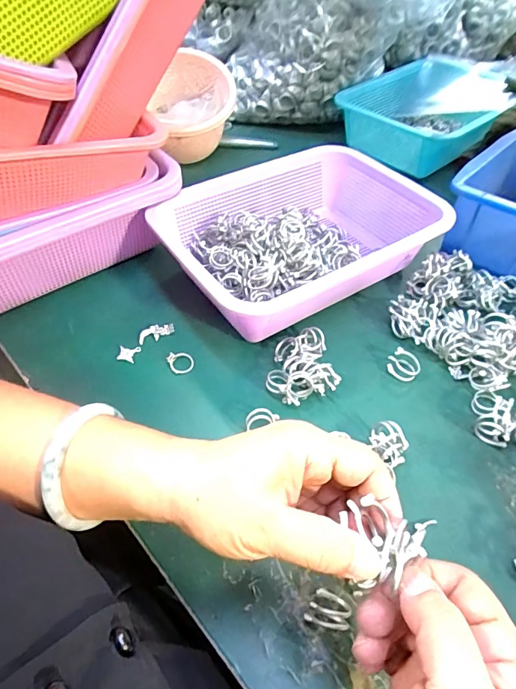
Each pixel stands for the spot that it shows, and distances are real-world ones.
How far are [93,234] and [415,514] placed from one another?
1.172 feet

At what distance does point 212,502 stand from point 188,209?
0.340 m

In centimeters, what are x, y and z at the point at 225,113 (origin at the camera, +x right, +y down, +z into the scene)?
(-4.2, -30.1, 56.6)

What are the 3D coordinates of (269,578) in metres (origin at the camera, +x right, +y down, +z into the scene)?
(0.007, 0.150, 0.278)

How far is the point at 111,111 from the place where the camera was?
38.6 cm

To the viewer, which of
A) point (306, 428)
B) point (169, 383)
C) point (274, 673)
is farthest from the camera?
point (169, 383)

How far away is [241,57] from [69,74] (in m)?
0.503

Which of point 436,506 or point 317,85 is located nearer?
point 436,506

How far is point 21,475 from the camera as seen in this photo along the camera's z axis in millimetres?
226

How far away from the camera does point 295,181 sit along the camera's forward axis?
513 millimetres

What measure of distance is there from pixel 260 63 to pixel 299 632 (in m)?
0.730

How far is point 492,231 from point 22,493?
47.1cm

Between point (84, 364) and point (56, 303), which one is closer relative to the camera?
point (84, 364)

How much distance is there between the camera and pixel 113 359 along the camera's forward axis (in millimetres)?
390

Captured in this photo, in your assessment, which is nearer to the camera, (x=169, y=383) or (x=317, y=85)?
(x=169, y=383)

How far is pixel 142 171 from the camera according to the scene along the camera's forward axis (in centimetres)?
44.1

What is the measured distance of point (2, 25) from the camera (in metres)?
0.308

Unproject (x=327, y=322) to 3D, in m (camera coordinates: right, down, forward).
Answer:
(0.068, -0.022, 0.425)

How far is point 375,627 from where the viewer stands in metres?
0.199

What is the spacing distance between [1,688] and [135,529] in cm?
17.3

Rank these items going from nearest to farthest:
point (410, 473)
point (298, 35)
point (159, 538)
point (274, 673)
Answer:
1. point (274, 673)
2. point (159, 538)
3. point (410, 473)
4. point (298, 35)

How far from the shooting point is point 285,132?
0.723 meters

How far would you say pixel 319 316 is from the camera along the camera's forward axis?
0.429 metres
